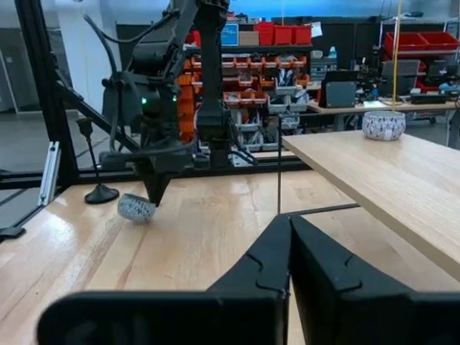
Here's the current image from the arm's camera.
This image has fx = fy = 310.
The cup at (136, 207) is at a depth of 21.7 in.
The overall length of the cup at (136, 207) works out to 2.7 in.
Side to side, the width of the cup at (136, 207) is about 1.8 in.
